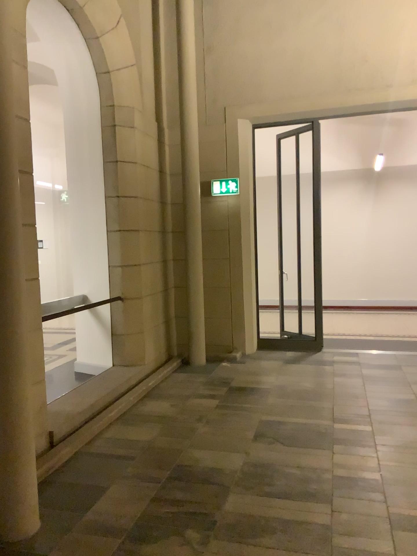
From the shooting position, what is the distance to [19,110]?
2402 millimetres

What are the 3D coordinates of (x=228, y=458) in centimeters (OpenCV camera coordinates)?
(14, 131, 324)

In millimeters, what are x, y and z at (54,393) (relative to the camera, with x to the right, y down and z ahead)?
(-1508, 1193, 4527)

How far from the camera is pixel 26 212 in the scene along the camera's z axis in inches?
95.8

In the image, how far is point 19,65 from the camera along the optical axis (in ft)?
7.84

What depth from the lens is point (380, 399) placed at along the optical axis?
4.24 m

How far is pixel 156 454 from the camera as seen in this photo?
11.0 ft

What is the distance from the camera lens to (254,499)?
8.89ft

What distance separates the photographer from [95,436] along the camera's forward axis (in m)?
3.63

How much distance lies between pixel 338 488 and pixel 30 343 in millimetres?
2009

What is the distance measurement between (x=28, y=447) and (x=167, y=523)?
86cm

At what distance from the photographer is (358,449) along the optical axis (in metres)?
3.30

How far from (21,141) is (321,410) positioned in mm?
3192

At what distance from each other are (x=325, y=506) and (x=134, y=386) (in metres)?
2.57

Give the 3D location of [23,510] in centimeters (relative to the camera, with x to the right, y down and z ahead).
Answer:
(-97, 126, 243)

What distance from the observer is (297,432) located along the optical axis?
3621mm

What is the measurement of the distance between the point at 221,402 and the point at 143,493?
165 centimetres
